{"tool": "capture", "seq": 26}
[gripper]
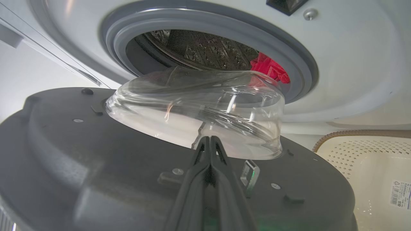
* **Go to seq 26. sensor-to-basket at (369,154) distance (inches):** 13.2
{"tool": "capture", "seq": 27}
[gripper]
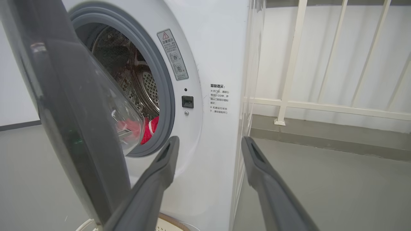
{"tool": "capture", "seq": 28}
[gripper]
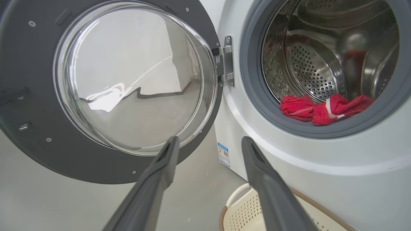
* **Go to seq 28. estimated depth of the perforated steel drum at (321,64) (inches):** 21.9
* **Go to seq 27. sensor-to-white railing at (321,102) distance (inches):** 37.5
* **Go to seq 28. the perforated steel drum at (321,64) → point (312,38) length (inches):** 3.9
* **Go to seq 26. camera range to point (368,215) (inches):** 13.4
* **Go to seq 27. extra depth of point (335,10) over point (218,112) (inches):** 20.9
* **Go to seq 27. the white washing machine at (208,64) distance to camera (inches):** 8.7
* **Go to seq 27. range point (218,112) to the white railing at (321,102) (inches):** 39.3
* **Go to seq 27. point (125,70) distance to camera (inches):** 25.1
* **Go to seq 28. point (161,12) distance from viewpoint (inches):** 12.5
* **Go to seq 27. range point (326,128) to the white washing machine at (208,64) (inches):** 43.5
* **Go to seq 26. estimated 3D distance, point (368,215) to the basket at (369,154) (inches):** 5.8
